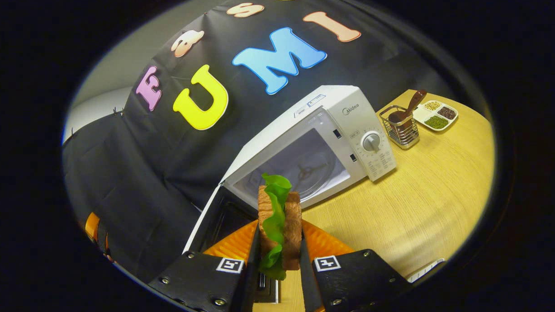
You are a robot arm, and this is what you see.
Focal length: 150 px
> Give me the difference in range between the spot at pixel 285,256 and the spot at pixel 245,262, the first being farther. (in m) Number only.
0.025
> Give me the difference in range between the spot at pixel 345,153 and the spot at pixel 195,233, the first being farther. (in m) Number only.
0.108
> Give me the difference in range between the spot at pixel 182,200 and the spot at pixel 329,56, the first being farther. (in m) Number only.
0.332
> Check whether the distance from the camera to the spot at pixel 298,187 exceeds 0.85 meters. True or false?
False
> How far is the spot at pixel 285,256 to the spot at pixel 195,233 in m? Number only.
0.181
